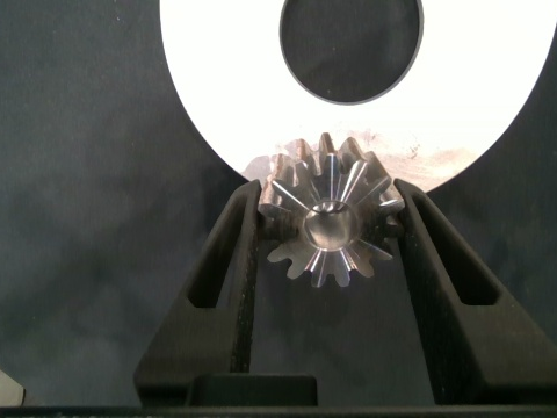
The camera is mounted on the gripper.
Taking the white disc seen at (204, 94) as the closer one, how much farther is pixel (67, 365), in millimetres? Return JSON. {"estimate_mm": 86}
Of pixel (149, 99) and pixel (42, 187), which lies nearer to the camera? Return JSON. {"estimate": "pixel (149, 99)"}
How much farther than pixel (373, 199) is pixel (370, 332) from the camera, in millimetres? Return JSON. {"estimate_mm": 87}
